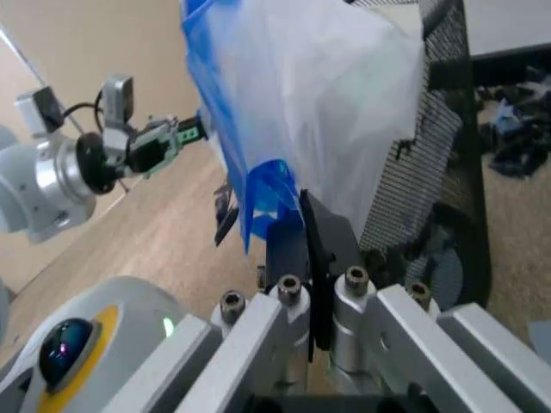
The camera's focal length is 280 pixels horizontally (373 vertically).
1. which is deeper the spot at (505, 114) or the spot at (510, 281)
the spot at (505, 114)
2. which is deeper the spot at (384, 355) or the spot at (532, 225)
the spot at (532, 225)
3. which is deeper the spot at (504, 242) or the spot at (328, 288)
the spot at (504, 242)
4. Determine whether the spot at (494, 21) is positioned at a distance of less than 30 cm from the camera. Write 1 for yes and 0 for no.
0
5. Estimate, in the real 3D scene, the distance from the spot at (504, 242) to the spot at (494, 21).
30.4 cm
